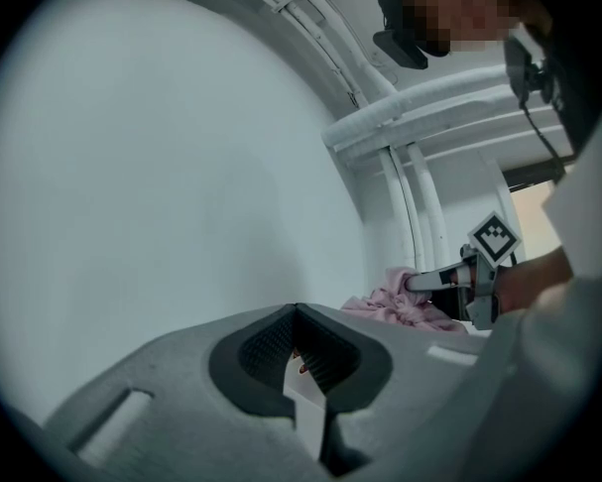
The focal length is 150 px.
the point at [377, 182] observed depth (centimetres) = 120
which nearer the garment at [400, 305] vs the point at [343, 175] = garment at [400, 305]
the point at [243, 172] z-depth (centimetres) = 40
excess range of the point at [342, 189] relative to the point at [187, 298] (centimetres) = 74
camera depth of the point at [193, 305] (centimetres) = 26
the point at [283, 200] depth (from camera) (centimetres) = 51
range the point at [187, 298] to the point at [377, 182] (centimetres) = 146
